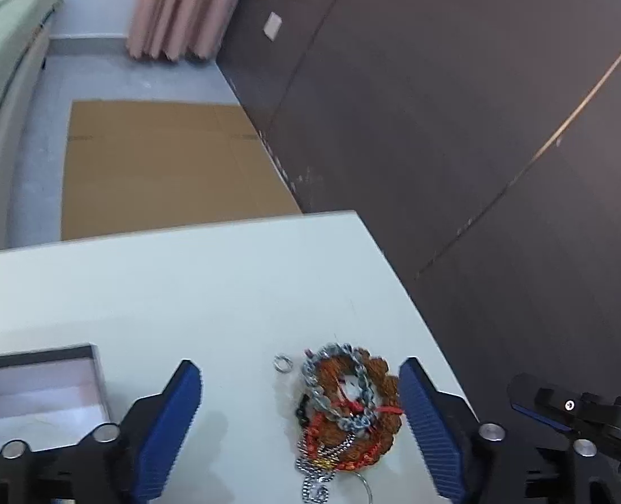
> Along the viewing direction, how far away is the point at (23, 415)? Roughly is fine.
approx. 14 centimetres
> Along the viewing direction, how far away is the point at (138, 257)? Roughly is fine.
approx. 24 centimetres
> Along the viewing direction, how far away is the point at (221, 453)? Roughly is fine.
approx. 19 centimetres
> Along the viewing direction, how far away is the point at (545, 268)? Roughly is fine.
approx. 52 centimetres
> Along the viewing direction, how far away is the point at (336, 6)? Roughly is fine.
approx. 85 centimetres
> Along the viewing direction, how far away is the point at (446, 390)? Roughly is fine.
approx. 29 centimetres
